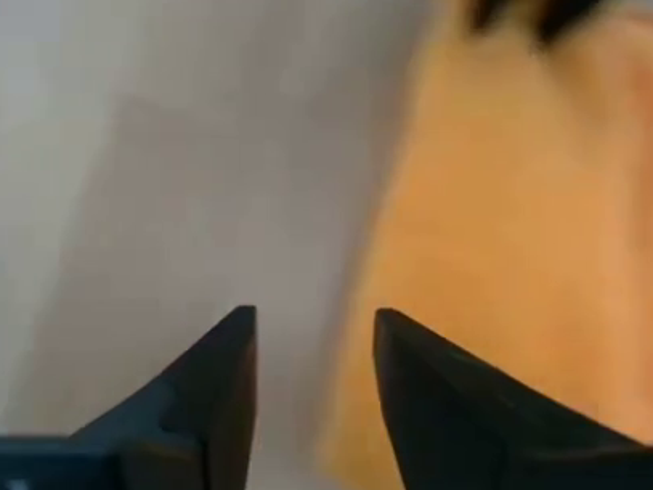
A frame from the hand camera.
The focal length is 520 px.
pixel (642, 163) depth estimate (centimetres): 20
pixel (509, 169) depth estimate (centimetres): 19
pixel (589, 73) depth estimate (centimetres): 21
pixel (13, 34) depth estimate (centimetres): 15
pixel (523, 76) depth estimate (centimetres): 20
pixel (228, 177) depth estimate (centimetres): 16
